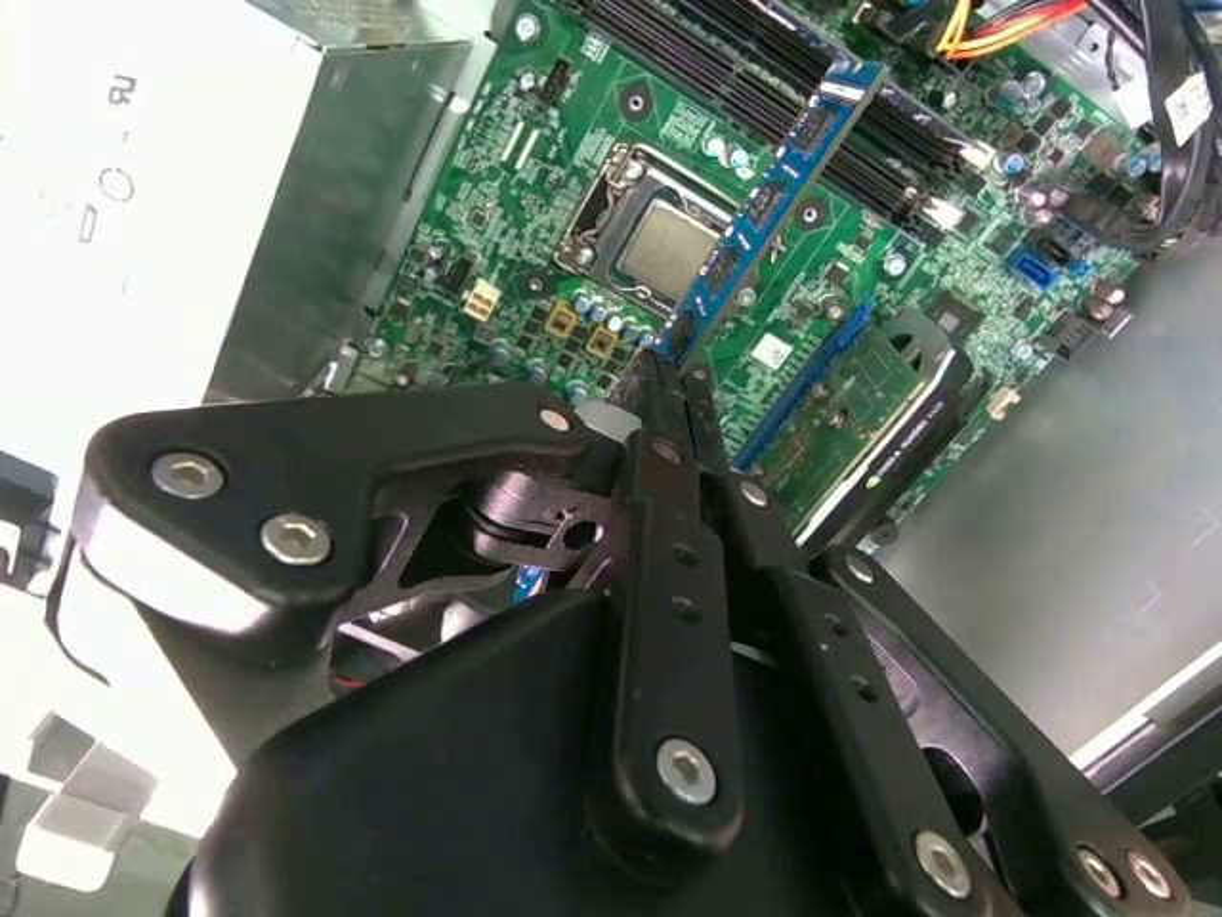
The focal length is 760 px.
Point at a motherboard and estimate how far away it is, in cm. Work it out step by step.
Location: (923, 285)
Edge pixels: (457, 142), (1075, 353)
Apparent span = √((1075 − 457)² + (353 − 142)²) = 653 px
Physical span ≈ 24.8 cm
Distance from the camera = focal length × physical span ÷ apparent span = 760 × 24.8 ÷ 653 = 28.9 cm
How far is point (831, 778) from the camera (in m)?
0.077
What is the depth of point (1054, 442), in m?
0.288
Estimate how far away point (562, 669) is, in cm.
8.0
